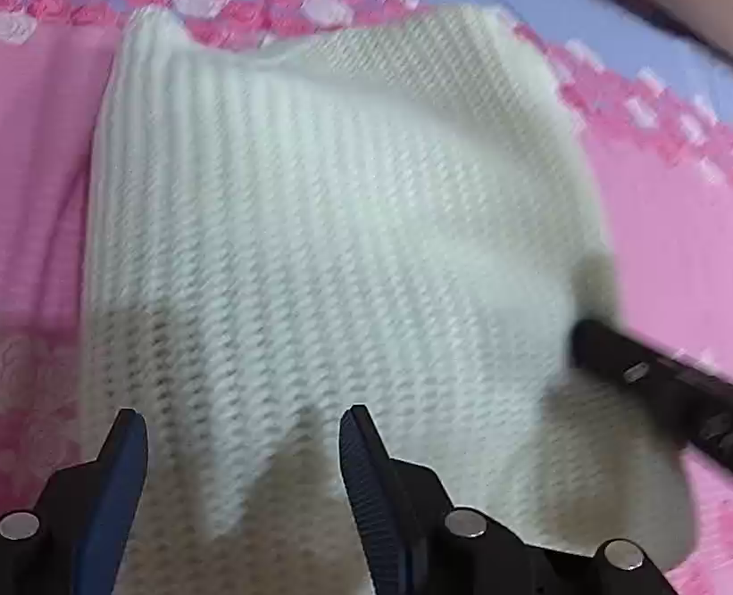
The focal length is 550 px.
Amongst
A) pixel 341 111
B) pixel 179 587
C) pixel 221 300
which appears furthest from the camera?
pixel 341 111

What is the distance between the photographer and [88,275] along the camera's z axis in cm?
15.0

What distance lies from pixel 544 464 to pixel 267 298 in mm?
106

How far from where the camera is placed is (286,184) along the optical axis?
0.17 metres

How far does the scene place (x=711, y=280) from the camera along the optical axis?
365 mm

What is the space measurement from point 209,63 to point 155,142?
0.156 ft

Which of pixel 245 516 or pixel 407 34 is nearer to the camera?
pixel 245 516

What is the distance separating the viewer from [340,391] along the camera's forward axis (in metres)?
0.14

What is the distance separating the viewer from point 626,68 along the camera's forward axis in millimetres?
473

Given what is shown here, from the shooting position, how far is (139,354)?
0.14 meters

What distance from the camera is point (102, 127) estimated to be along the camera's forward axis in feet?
0.57

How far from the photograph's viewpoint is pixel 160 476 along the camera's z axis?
0.13 meters

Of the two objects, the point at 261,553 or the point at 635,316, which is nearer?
the point at 261,553

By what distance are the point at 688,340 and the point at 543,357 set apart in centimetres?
21.3

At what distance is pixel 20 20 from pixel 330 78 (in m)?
0.20

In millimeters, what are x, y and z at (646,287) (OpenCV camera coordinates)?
(184, -5, 325)

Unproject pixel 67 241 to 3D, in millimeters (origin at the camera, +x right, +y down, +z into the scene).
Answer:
(-121, -23, 201)

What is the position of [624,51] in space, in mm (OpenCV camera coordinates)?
(285, -247, 493)

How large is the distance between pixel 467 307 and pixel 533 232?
4.5 cm

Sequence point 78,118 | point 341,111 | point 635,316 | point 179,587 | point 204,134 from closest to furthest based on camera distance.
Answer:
1. point 179,587
2. point 204,134
3. point 341,111
4. point 78,118
5. point 635,316

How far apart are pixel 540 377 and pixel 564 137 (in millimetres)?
103

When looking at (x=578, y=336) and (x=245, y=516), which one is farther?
(x=578, y=336)

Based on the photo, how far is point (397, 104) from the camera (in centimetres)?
21.5
